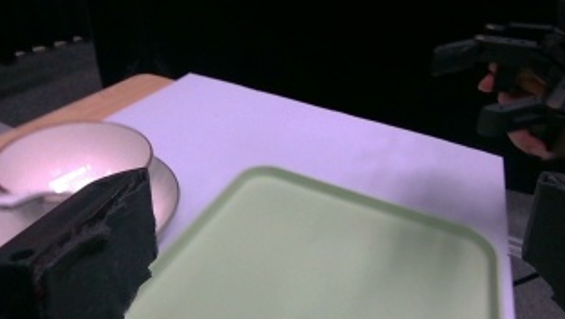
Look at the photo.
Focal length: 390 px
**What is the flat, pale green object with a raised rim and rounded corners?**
It is a tray.

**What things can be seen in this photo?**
Bowl, plate, utensil, tray, table, black gripper parts, part of a hand

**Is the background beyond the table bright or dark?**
The background beyond the table is mostly very dark.

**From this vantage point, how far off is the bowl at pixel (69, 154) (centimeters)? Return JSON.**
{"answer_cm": 35.7}

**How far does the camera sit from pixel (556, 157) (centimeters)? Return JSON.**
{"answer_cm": 35.3}

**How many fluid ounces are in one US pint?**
16 fluid ounces

